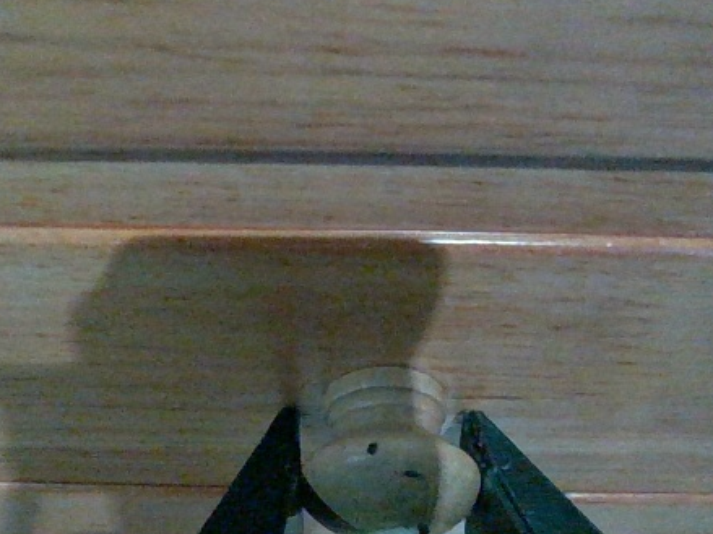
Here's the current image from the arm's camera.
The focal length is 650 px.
1. between the spot at (356,148) and the spot at (481,465) which is further from camera
The spot at (481,465)
2. between the spot at (704,529) and the spot at (705,440) which is further from camera
The spot at (704,529)
3. between the spot at (13,452) and the round wooden knob at (387,469) which is further from camera
The spot at (13,452)
4. From the camera, how far is the spot at (88,404)?
~0.092 m
